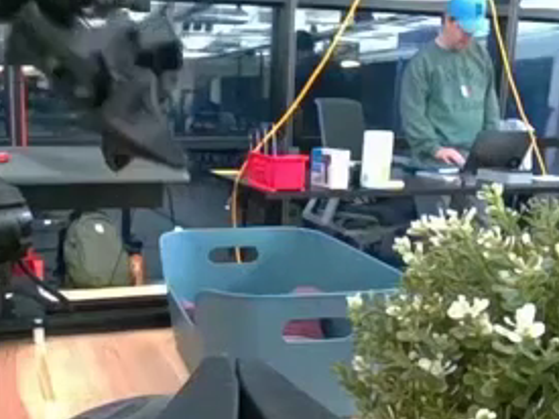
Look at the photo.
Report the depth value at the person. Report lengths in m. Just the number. 3.42
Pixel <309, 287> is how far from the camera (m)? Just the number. 0.75
